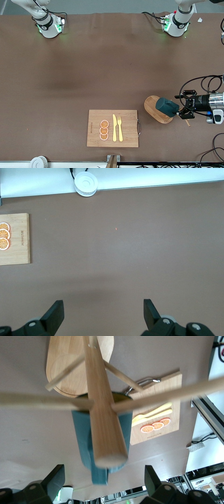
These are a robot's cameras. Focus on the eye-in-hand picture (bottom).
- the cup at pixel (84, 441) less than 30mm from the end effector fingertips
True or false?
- false
